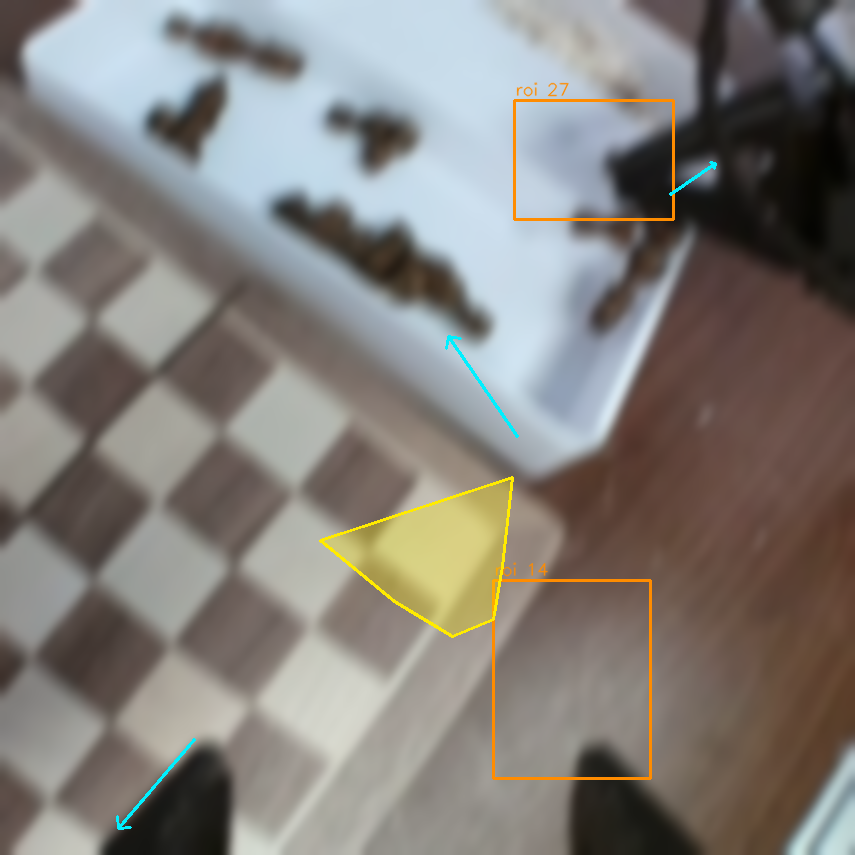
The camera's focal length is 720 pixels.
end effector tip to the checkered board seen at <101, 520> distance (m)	0.143
